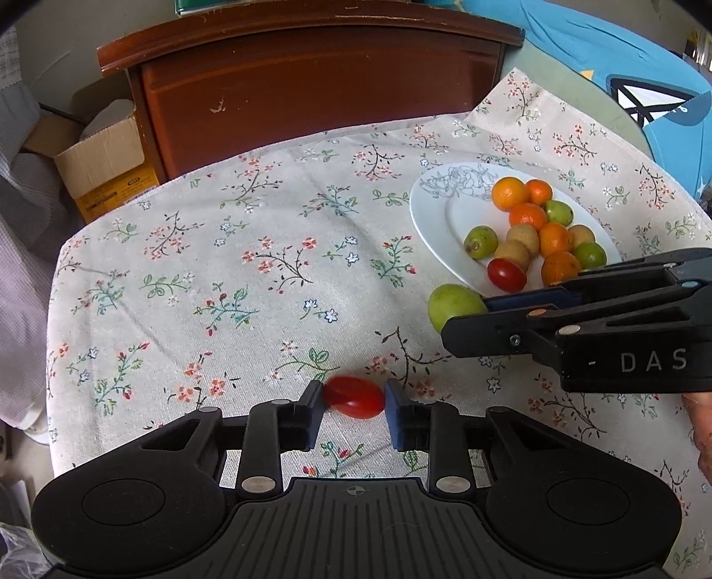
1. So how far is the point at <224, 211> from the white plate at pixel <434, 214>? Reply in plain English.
Going straight from the point at <224, 211> to the white plate at pixel <434, 214> covers 17.4 centimeters.
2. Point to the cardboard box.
<103, 174>
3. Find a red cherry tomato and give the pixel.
<355, 397>
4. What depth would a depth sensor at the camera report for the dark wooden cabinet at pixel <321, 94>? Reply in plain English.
From the lens, the dark wooden cabinet at pixel <321, 94> is about 28.7 centimeters away.
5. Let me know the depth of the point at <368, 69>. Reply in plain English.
The point at <368, 69> is at a depth of 28.5 centimeters.
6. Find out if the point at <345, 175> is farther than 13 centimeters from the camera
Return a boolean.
True
